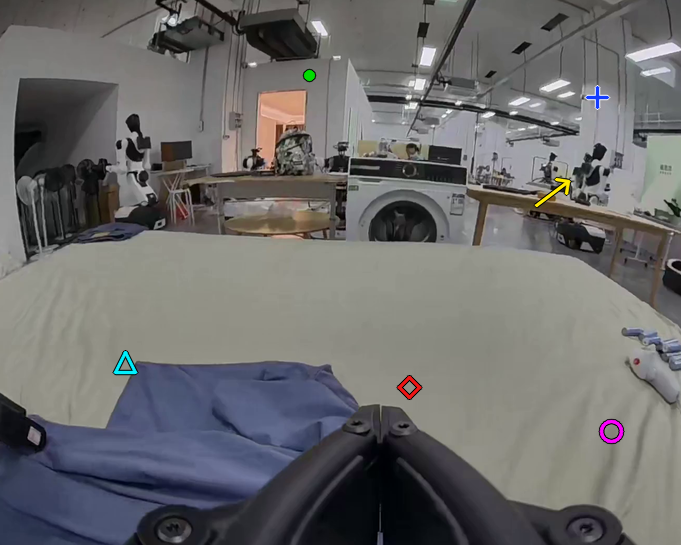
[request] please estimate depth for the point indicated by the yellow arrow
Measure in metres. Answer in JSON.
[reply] {"result_m": 4.81}
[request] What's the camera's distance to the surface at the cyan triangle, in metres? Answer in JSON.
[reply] {"result_m": 0.36}
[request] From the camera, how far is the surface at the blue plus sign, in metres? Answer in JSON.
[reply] {"result_m": 3.79}
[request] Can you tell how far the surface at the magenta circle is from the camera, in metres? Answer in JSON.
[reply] {"result_m": 0.22}
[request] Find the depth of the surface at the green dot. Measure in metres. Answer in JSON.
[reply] {"result_m": 5.43}
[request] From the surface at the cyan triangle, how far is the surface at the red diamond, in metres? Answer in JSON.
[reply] {"result_m": 0.41}
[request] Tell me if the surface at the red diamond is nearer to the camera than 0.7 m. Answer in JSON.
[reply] {"result": true}
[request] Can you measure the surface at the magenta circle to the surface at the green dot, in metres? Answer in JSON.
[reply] {"result_m": 6.88}
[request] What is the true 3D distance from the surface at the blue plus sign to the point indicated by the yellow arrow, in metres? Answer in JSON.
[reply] {"result_m": 2.05}
